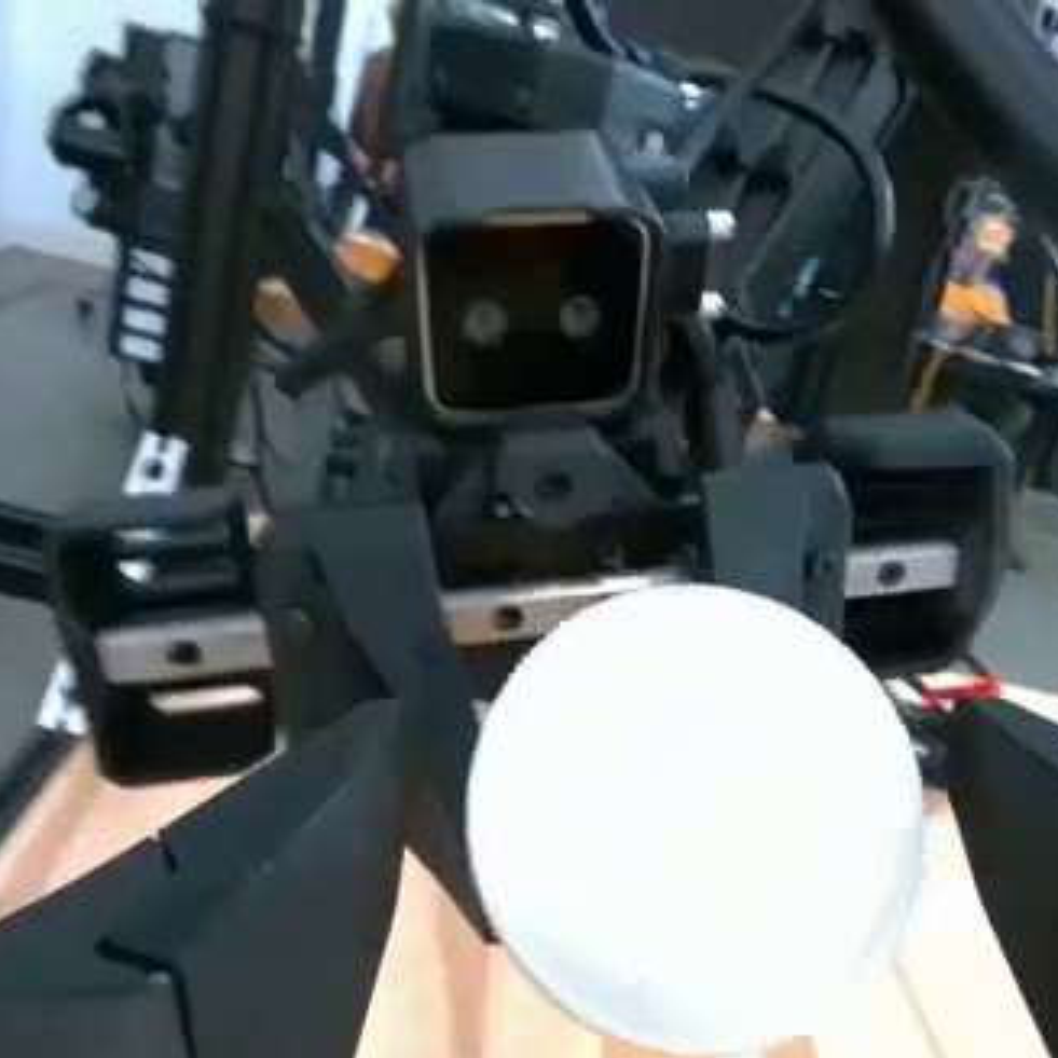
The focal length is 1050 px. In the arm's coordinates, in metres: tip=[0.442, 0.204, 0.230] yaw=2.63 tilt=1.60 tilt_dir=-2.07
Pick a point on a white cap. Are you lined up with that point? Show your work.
White cap: at (690, 807)
Where the gripper would land if lowered vertically: (703, 753)
Gap right in the image ≈ -0.003 m
Gap up in the image ≈ -0.012 m
Image right, in the arm's axes = (cos(yaw), sin(yaw)) = (cos(2.63), sin(2.63)) = (-0.872, 0.490)
Image up, in the arm's axes = (-sin(yaw), cos(yaw)) = (-0.490, -0.872)
Move = gap right × image right + gap up × image up = -0.003 × (-0.872, 0.490) + (-0.012) × (-0.490, -0.872) = (0.008, 0.009) m
Goal = tip + move = (0.442, 0.204) + (0.008, 0.009) = (0.450, 0.213) m
Length of the move = √(0.008² + 0.009²) = 0.012 m
Lined up (within 0.02 m)? 0.012 < 0.02, so yes
